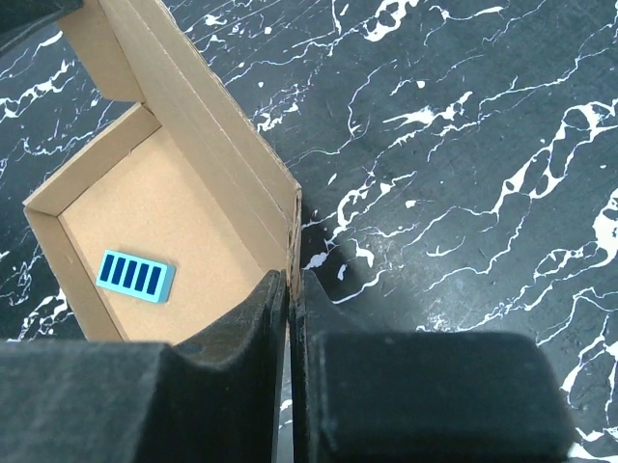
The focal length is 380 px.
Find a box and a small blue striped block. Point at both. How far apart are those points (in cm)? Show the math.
Box: pixel (179, 185), depth ≈ 30.9 cm
Small blue striped block: pixel (126, 274), depth ≈ 29.1 cm
Offset in the image plane ≈ 7.9 cm
Depth offset = 30.9 - 29.1 = 1.8 cm
Total distance = sqrt(offset in the image plane^2 + depth offset^2) = sqrt(7.9^2 + 1.8^2) = 8.1 cm
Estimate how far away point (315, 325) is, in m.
0.088
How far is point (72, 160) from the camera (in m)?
0.297
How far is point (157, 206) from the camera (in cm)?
30.9
